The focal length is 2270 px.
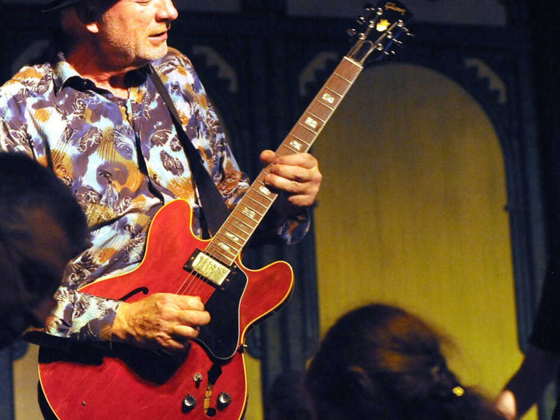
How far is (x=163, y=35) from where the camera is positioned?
5.35m

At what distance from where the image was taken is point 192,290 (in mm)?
5065

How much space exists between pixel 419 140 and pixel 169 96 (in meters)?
7.42

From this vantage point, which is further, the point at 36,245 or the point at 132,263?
the point at 132,263

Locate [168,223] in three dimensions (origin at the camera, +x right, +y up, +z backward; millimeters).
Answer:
(-250, -30, -5061)

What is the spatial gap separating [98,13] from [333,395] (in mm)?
1689

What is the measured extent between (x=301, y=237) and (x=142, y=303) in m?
0.69

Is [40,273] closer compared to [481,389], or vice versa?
[40,273]

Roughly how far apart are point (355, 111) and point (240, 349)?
7.81m

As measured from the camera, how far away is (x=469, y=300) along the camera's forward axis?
12.7m

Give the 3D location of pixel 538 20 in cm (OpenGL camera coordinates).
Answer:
(150, 110, -1310)

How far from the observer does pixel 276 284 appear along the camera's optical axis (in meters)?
5.22

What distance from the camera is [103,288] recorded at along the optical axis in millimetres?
4977

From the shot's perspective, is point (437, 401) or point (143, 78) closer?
point (437, 401)

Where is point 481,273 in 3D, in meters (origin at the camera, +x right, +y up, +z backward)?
(1.14, -0.36, -12.75)

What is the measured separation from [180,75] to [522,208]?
743 centimetres

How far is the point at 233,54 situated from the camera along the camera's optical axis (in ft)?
40.9

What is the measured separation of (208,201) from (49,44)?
236 inches

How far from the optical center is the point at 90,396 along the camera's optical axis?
484cm

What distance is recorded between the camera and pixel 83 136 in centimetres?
521

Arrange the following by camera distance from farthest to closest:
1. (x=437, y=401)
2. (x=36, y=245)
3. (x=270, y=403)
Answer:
1. (x=270, y=403)
2. (x=437, y=401)
3. (x=36, y=245)

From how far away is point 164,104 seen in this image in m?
5.52

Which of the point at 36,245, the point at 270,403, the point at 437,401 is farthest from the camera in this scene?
the point at 270,403
